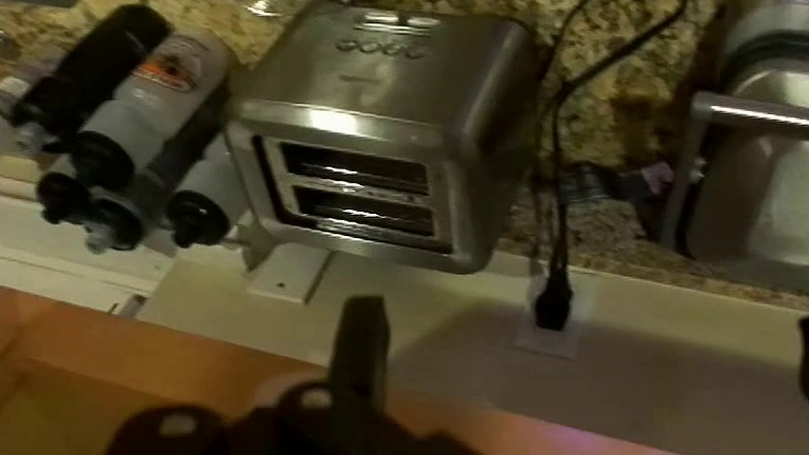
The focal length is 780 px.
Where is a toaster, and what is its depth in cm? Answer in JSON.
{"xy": [385, 103], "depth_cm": 68.7}
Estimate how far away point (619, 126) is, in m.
0.83
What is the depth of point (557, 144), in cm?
85.4
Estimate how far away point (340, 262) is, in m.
0.88
